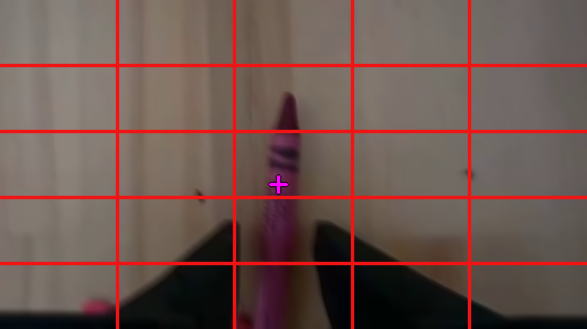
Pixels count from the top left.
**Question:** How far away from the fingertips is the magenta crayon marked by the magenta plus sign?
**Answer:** 1.7 cm

